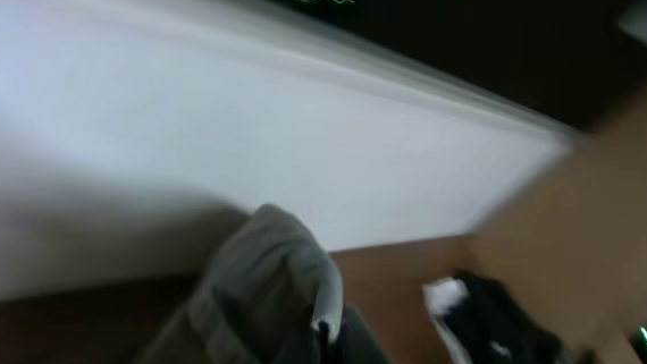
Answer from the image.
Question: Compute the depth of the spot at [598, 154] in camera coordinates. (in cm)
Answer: 80.6 centimetres or so.

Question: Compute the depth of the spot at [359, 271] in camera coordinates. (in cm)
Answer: 73.4 centimetres or so.

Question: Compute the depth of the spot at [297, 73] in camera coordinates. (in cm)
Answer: 36.0 centimetres or so.

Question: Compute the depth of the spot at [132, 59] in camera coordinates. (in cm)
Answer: 28.2 centimetres or so.

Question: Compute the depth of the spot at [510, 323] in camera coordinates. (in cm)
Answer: 80.3 centimetres or so.

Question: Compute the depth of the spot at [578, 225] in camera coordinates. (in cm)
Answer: 82.5 centimetres or so.

